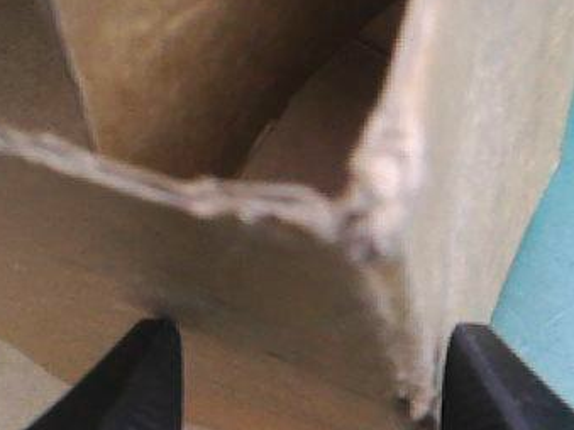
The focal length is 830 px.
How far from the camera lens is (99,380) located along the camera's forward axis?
0.10 meters

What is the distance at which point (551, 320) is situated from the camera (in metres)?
0.26

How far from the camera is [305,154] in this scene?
0.891ft

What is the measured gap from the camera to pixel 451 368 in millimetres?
112

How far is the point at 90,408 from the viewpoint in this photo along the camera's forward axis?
9.3 cm

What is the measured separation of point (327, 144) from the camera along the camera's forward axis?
0.894 ft

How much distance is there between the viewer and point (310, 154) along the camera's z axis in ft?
0.89

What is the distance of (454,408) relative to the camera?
0.368ft
